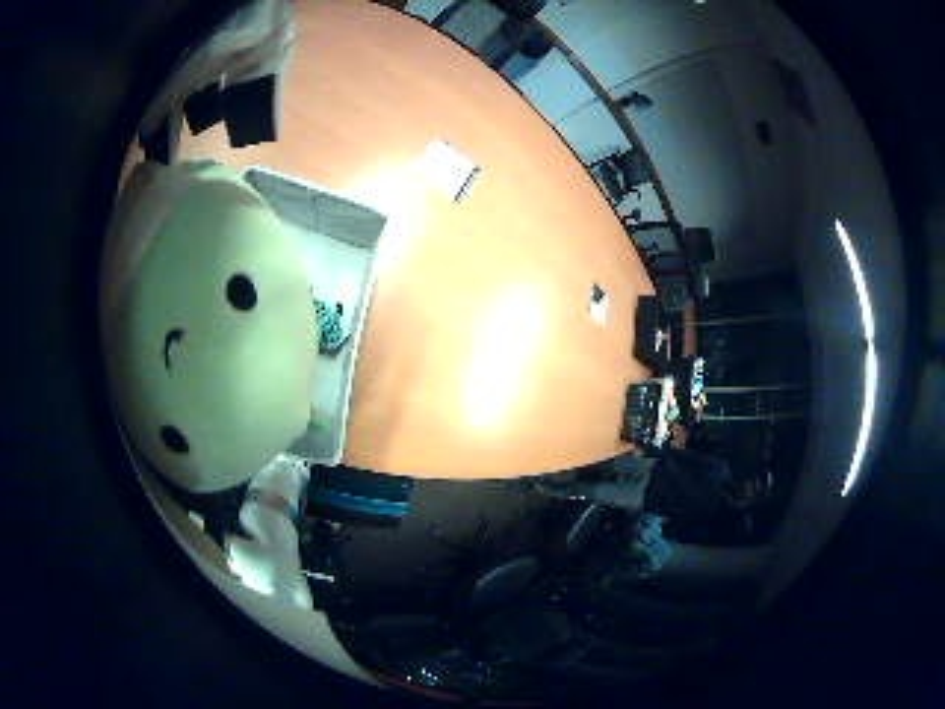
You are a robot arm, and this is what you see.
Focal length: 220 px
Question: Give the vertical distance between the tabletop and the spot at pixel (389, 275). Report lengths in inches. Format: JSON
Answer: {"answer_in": 0.0}

